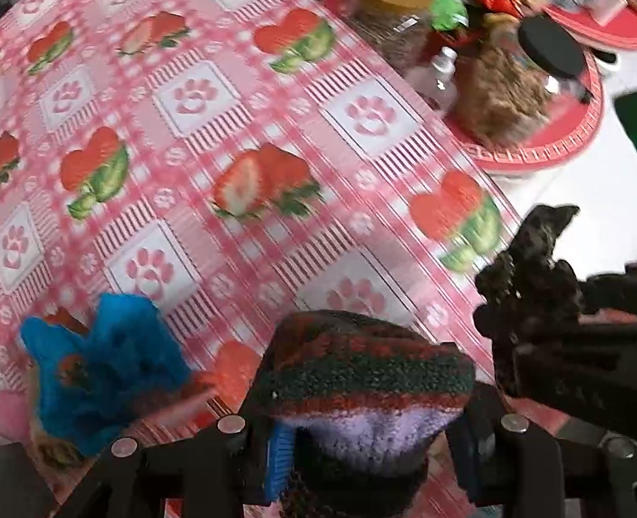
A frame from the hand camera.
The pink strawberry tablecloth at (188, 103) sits 13 inches from the camera.
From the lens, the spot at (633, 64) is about 39 inches away.
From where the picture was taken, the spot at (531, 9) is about 21 inches away.
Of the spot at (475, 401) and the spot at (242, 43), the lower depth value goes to the spot at (475, 401).
